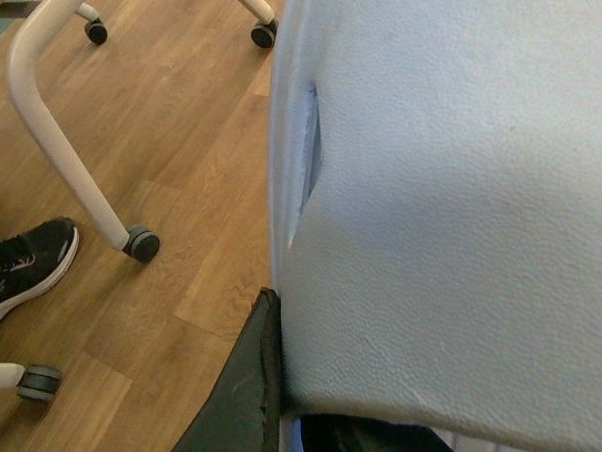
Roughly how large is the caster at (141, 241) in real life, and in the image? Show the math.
Actual span ≈ 4.7 cm
Endpoints: (132, 257), (149, 231)
Span in pixels = √((149 − 132)² + (257 − 231)²) = 31 px
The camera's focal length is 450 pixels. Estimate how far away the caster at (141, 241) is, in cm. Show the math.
Depth = focal length × actual span / span in pixels = 450 × 4.7 / 31 = 68.2 cm
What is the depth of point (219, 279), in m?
0.658
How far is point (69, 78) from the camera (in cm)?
109.5
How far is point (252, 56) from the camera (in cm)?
91.0
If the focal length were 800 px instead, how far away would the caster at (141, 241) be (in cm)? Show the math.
Depth = focal length × actual span / span in pixels = 800 × 4.7 / 31 = 121.3 cm
